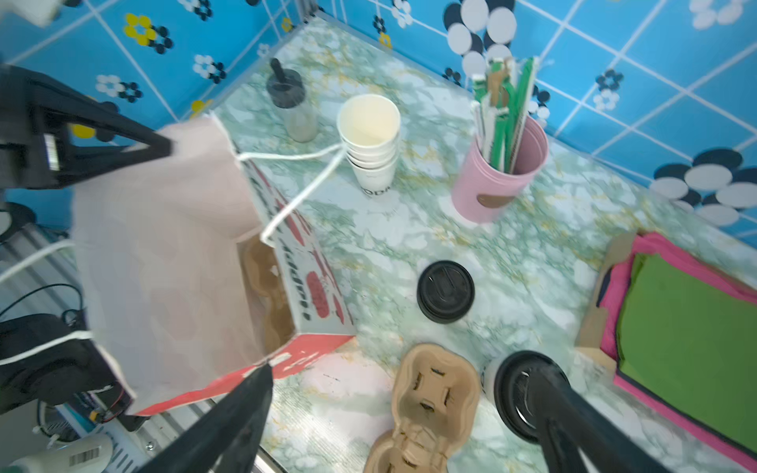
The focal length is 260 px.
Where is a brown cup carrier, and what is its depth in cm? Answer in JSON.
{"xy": [437, 388], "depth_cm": 37.6}
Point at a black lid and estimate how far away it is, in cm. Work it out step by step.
Position in the image: (445, 283)
Edge pixels: (417, 292), (474, 292)
Span in pixels = 474 - 417 = 57 px
True span ~ 8.6 cm
Depth = focal length * true span / span in pixels = 260 * 8.6 / 57 = 39.2 cm
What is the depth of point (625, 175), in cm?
55.4
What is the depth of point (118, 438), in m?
0.372
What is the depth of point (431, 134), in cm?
55.9
